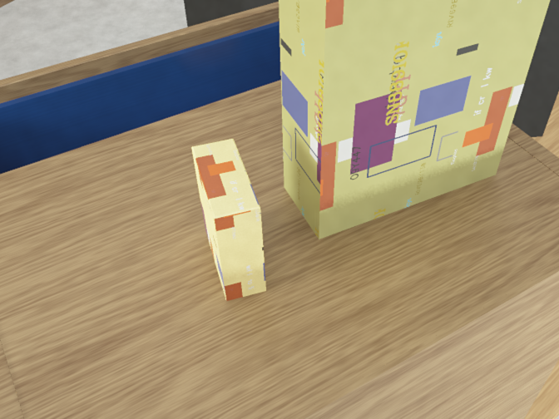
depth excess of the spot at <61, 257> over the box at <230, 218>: 3.4in
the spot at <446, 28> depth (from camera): 14.1in
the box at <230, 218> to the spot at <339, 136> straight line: 3.4in
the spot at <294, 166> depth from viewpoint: 17.4in
